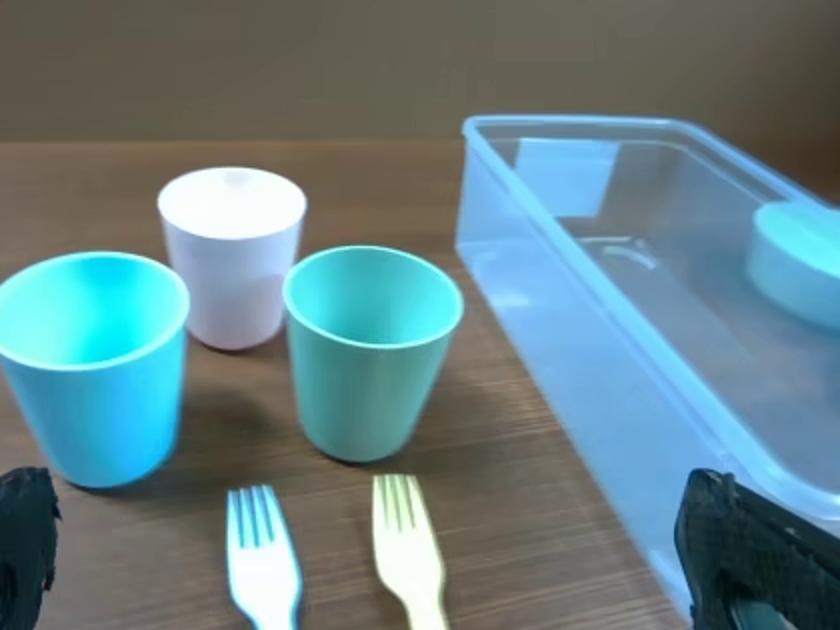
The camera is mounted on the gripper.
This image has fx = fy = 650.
so is the fork near (405, 549) left of the tool tip or what
nope
How far should the hand move laterally to line up with the green cup? No need to be exact.
right 3 millimetres
wrist cam: the fork near (405, 549) above or below the jaws' center line, how far
No need to be exact.
down 152 millimetres
Would the fork near (405, 549) remain out ahead of the end effector after it moves 60 millimetres forward?
yep
